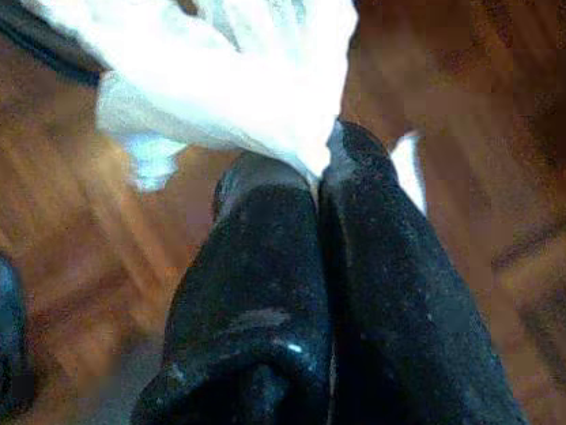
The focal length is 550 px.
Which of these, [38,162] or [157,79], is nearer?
[157,79]

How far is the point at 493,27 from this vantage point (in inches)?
25.17

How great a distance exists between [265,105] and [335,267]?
0.031m

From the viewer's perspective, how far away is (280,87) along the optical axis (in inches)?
3.32

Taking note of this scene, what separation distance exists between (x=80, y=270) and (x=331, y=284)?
0.631 meters

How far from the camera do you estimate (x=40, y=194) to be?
0.634 m

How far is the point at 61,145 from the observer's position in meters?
0.629

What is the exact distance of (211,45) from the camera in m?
0.088

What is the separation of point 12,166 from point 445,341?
2.176 feet

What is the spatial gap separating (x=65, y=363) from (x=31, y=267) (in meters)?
0.118

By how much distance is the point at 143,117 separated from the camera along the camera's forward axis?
93mm

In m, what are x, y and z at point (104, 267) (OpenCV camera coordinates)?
(-0.208, 0.064, 0.645)

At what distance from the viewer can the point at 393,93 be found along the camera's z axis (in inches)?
25.03

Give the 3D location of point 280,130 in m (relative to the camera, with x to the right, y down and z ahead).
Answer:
(0.000, -0.012, 0.080)

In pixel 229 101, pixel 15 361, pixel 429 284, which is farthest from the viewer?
pixel 15 361

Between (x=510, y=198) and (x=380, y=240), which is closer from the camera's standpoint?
(x=380, y=240)

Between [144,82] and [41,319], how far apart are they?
63.5cm

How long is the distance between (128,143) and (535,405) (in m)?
0.729

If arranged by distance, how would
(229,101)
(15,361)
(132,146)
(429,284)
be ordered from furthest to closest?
(15,361) > (132,146) > (229,101) > (429,284)

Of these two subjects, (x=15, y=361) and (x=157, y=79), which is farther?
(x=15, y=361)

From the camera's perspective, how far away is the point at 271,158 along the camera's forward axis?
3.17 inches

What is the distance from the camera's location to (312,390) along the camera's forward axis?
0.056 metres

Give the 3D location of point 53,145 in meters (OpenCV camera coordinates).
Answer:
(-0.261, -0.077, 0.629)
